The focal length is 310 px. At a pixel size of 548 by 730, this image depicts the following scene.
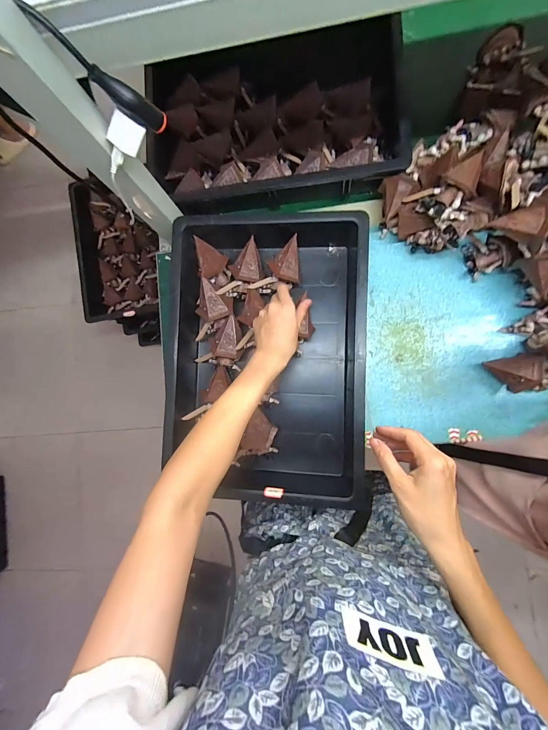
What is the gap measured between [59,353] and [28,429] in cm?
36.5

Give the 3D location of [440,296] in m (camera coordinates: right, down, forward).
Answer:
(0.289, -0.120, 0.548)

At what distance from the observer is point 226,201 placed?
56.0 cm

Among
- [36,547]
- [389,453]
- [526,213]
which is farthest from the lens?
[36,547]

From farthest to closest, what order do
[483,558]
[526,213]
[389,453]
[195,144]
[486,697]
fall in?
[483,558] → [195,144] → [526,213] → [389,453] → [486,697]

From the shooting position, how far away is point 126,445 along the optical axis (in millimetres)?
1523

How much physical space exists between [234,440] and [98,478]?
1407 mm

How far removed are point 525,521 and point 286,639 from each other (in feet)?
1.292

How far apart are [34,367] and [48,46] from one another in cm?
153.0

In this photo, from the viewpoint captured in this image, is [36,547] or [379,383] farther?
[36,547]

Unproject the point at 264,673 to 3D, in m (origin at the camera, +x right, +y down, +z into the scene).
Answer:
(-0.006, 0.198, 0.206)

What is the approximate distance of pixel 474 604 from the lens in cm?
29.0

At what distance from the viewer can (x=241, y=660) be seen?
21.8cm

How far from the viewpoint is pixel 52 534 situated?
4.488 ft

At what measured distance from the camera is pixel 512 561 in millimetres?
1108

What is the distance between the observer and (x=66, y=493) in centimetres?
142.0

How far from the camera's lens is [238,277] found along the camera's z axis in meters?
0.527

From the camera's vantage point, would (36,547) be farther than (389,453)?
Yes

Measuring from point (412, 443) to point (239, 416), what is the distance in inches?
7.88

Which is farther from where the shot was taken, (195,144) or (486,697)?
(195,144)

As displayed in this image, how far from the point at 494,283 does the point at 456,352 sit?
13.0cm

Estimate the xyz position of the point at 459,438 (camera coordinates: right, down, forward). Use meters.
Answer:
(0.312, 0.122, 0.536)

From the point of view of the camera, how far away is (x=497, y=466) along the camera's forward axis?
1.601ft
